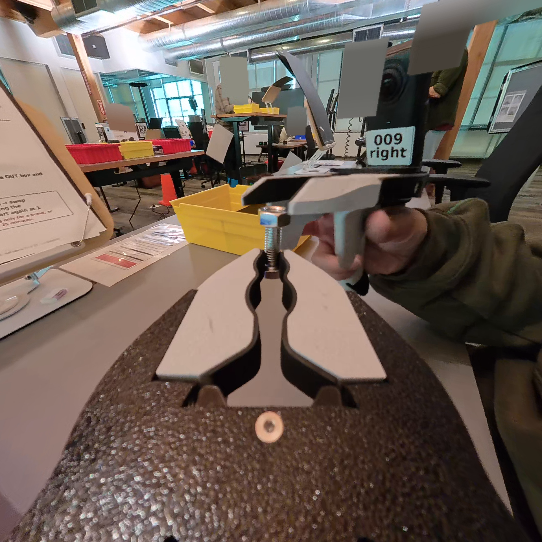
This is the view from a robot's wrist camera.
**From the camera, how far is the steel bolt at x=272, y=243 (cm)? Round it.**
approx. 13 cm

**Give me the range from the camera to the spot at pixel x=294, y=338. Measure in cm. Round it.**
approx. 7 cm

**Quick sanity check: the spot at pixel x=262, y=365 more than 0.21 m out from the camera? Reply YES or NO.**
YES

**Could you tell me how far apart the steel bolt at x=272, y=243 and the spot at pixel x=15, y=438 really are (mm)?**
approx. 302 mm

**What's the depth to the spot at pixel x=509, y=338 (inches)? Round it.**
approx. 9 in

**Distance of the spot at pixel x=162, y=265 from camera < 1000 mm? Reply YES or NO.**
YES

